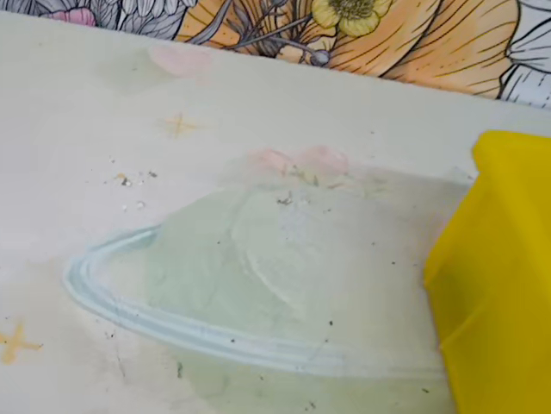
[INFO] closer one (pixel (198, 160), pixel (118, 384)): Pixel (118, 384)
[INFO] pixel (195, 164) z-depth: 40.2 centimetres
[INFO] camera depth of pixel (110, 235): 32.7 centimetres
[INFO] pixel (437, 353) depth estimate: 33.1 centimetres
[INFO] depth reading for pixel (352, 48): 58.8 centimetres
